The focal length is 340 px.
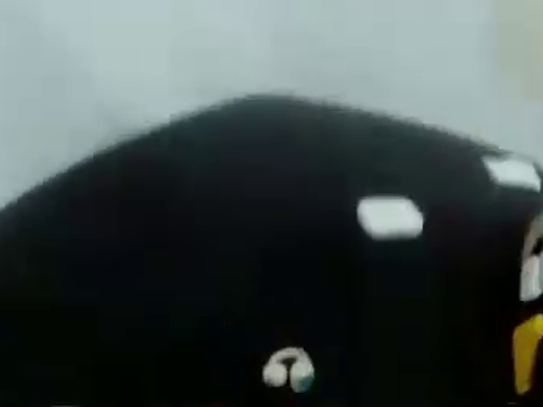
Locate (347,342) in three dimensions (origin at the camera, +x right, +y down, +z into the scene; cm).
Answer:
(4.8, 8.5, 19.1)

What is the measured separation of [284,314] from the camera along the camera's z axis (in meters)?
0.212

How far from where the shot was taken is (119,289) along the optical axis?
0.229 meters

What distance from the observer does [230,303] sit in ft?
0.721

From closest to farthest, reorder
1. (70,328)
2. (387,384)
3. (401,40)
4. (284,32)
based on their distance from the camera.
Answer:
(387,384) < (70,328) < (401,40) < (284,32)

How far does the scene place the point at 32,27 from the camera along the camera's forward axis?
1.084 ft

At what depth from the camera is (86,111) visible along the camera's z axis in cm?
46.4

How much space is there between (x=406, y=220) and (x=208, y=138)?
32.9 centimetres

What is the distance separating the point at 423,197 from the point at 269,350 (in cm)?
26.7

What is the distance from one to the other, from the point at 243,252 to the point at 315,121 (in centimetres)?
39.6

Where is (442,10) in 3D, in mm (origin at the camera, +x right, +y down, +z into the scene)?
(334, -397, 521)

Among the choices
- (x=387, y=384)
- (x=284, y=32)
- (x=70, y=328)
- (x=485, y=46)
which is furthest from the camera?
(x=284, y=32)

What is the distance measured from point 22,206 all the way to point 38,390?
0.969 feet

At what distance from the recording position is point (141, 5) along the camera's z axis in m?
0.472

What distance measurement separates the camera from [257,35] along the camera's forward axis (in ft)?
2.448

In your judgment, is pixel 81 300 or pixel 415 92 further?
pixel 415 92

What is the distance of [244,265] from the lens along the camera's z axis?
255 millimetres

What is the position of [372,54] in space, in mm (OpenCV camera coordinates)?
(215, -325, 647)

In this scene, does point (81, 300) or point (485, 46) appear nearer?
point (81, 300)

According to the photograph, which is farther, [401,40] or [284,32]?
[284,32]

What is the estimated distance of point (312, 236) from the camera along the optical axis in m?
0.288

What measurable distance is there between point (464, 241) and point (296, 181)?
0.193 m

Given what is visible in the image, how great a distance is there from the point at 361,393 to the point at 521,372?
10.7 centimetres
